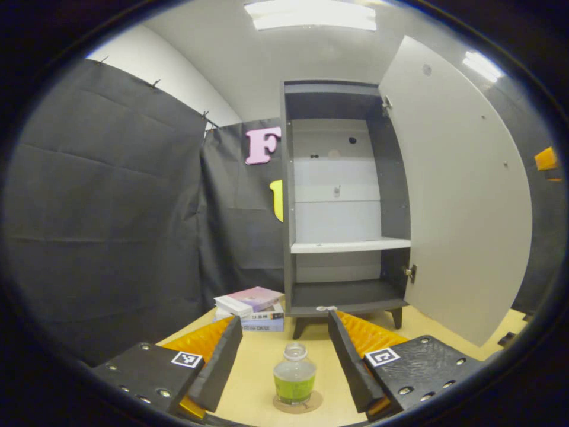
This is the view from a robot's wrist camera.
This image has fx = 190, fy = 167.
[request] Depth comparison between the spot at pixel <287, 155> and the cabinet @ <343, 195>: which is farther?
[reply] the cabinet @ <343, 195>
